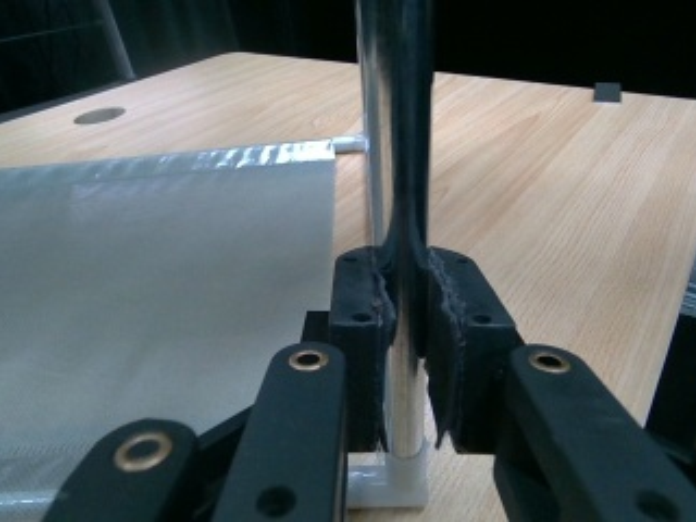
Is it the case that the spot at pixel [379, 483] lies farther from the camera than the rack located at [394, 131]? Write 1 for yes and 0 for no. 1
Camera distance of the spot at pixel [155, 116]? Looking through the camera, the spot at pixel [155, 116] is about 46.8 cm away.
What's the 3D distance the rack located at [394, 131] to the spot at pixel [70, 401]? The distance from the rack located at [394, 131] to the spot at pixel [70, 401] is 17.5 cm.
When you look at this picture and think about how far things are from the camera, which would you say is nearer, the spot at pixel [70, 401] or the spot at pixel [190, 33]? The nearer to the camera, of the spot at pixel [70, 401] and the spot at pixel [190, 33], is the spot at pixel [70, 401].
